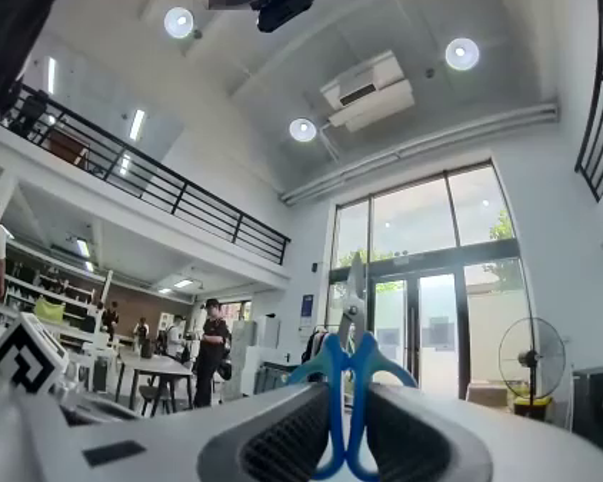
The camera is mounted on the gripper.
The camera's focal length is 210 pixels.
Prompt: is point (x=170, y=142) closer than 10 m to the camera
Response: yes

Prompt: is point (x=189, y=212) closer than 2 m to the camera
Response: no

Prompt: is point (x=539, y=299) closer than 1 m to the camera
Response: no

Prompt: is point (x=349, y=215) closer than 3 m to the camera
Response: no

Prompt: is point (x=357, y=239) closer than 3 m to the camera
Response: no

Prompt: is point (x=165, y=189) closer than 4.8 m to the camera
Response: yes

